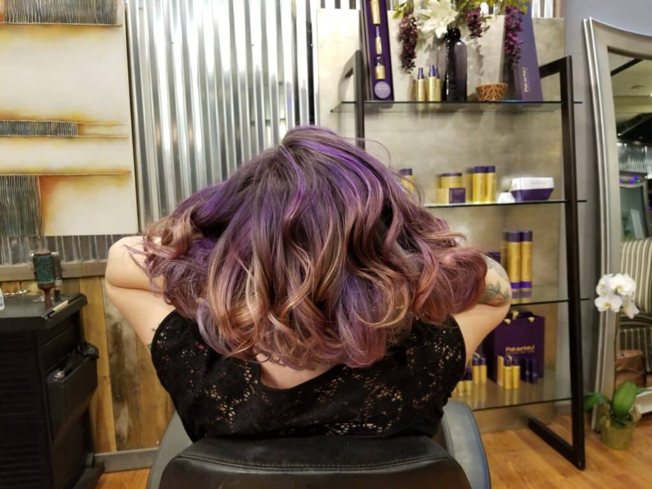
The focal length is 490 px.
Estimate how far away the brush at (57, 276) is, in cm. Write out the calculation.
Edge pixels: (56, 251), (59, 299)
Real size parallel to the image plane ≈ 18.9 cm
Apparent size = √((59 − 56)² + (299 − 251)²) = 48 px
Depth = focal length × real size / apparent size = 490 × 18.9 / 48 = 192.9 cm
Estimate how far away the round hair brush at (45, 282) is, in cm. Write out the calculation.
Edge pixels: (41, 250), (50, 307)
Real size parallel to the image plane ≈ 21.1 cm
Apparent size = √((50 − 41)² + (307 − 250)²) = 58 px
Depth = focal length × real size / apparent size = 490 × 21.1 / 58 = 178.3 cm
